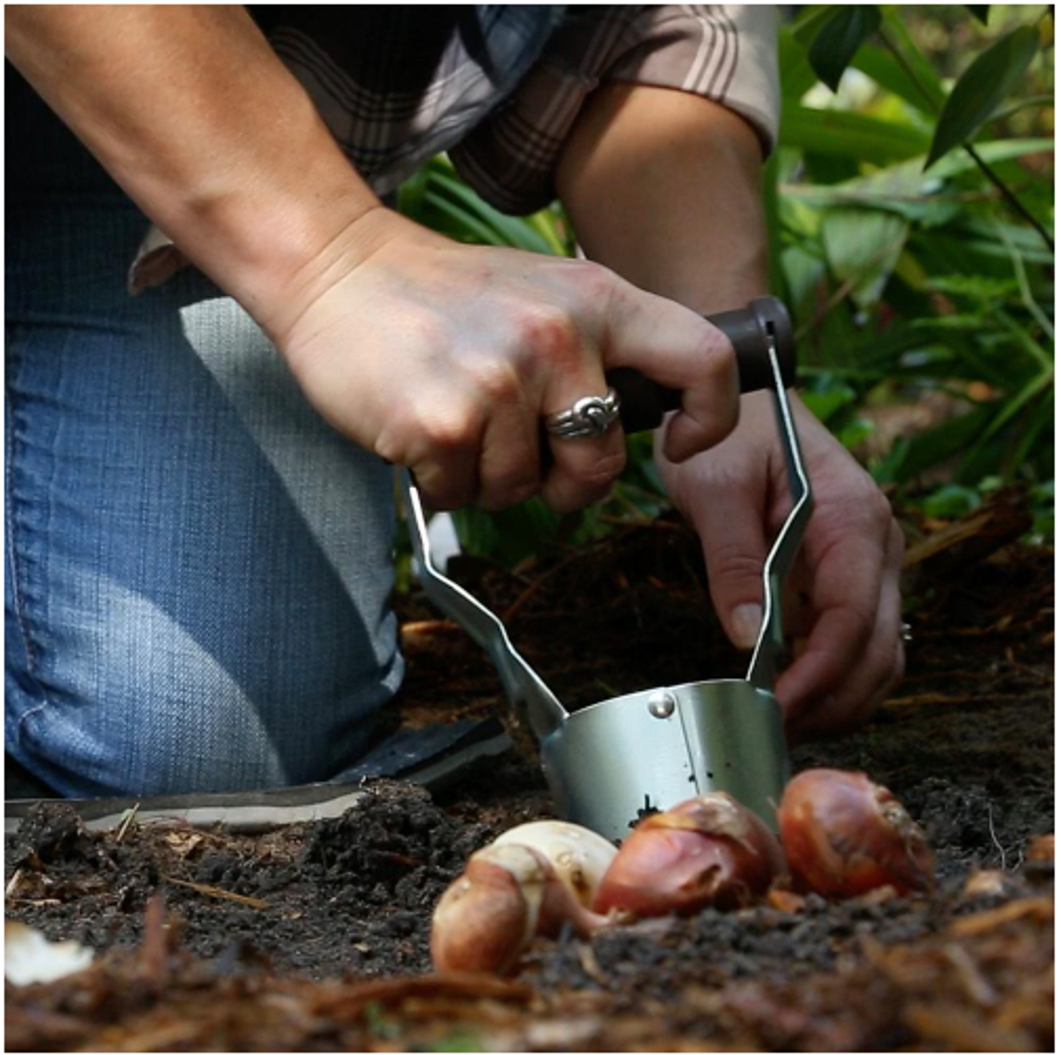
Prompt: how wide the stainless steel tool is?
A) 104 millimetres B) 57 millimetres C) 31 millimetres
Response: A

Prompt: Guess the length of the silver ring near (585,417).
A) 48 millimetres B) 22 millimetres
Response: B

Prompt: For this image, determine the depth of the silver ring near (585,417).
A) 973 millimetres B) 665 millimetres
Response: B

